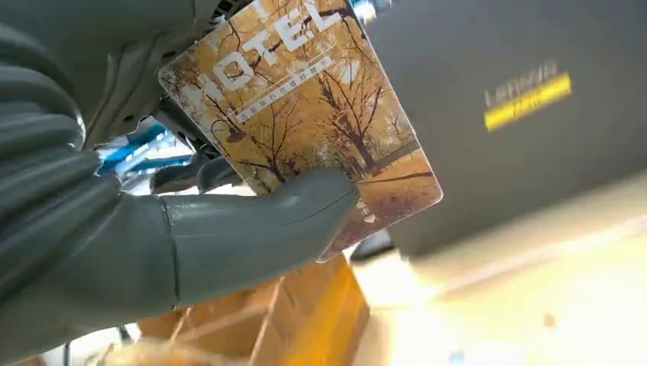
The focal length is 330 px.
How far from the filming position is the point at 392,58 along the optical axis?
0.944 feet

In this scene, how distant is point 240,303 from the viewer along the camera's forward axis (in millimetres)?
320

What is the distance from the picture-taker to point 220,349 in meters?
0.22

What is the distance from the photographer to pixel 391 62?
0.950 ft

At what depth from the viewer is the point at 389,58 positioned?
0.29 metres
